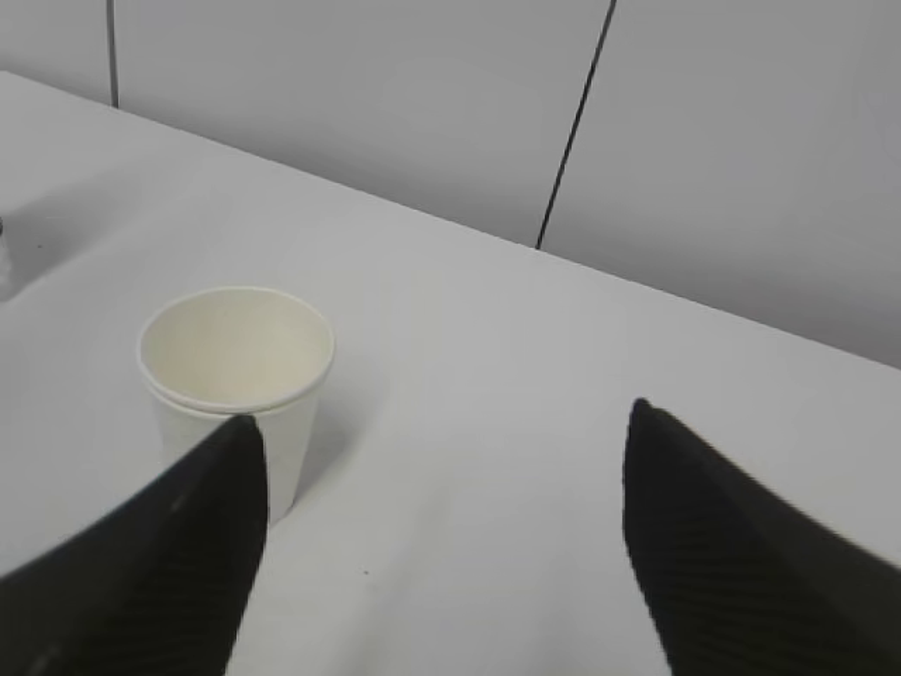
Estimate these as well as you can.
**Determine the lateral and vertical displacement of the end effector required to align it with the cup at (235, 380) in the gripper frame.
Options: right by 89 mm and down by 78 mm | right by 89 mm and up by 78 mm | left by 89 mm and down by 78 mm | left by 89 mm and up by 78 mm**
left by 89 mm and down by 78 mm

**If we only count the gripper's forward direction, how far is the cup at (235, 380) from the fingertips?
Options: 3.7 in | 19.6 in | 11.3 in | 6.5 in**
6.5 in

